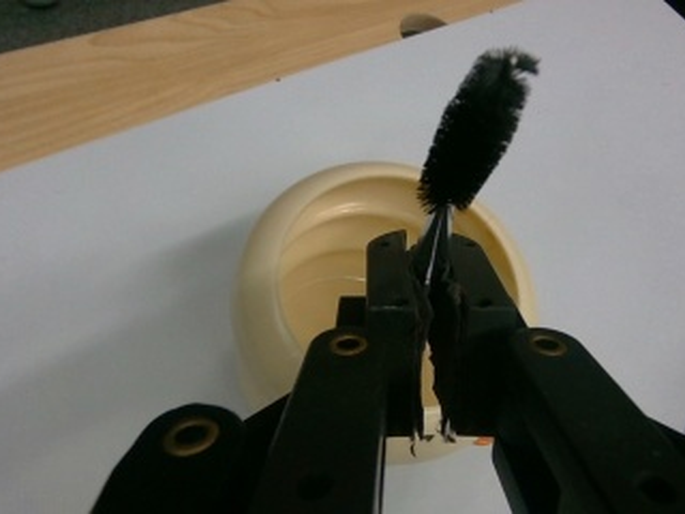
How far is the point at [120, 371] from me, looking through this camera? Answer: 8.3 in
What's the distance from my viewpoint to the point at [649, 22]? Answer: 15.9 in
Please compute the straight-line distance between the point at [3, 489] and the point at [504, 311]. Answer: 8.2 in
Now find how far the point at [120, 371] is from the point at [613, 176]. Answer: 12.8 in
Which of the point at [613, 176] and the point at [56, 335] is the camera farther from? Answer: the point at [613, 176]
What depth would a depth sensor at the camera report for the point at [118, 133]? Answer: 10.3 in
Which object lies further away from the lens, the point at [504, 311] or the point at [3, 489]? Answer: the point at [3, 489]
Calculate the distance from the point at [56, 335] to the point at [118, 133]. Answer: 4.4 in
